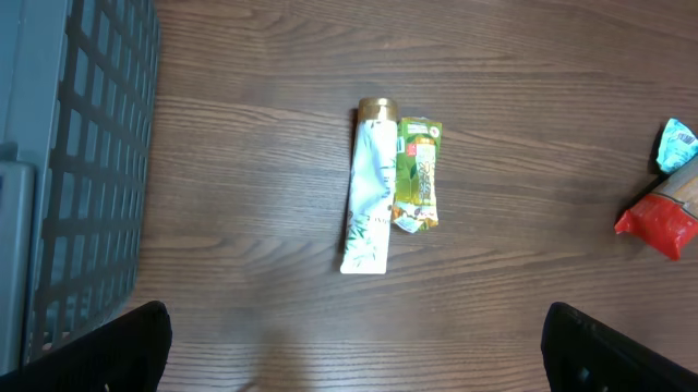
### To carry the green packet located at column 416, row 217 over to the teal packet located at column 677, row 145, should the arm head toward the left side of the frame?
No.

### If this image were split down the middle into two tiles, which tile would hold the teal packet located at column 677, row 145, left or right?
Right.

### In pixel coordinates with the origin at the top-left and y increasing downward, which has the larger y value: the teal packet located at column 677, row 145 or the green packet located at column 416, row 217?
The green packet.

